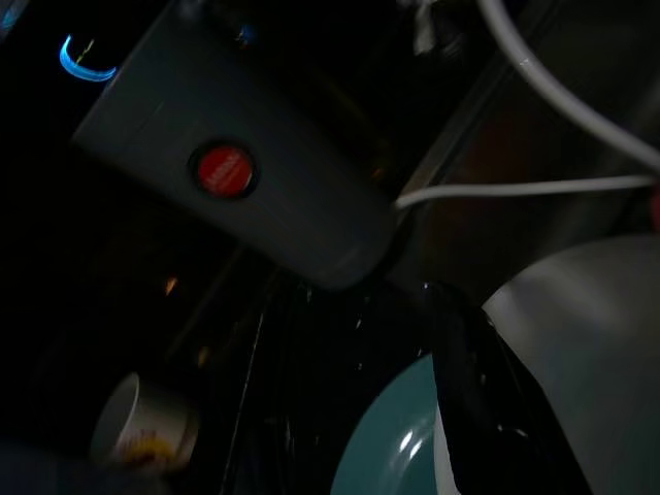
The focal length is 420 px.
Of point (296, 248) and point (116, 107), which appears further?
point (296, 248)

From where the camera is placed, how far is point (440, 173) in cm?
40.5

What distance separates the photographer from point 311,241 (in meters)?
0.324

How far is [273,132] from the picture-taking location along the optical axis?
28.8 cm

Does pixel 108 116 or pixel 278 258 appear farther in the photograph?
pixel 278 258

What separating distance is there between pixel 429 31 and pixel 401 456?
396 millimetres

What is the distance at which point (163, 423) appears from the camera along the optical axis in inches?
15.01

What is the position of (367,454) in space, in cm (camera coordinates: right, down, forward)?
(1.9, 12.5, 24.9)

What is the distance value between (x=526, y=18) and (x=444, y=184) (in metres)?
0.192

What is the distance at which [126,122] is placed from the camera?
24.5cm

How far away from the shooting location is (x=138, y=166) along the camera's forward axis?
0.259m

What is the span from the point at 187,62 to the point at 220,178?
7.2 cm

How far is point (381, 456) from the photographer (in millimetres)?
249

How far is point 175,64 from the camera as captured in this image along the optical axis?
0.251 meters

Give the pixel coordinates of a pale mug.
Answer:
(139, 428)

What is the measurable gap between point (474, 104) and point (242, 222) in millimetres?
262

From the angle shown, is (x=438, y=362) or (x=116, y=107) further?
(x=116, y=107)

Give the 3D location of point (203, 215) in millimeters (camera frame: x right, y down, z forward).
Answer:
(-91, -21, 294)
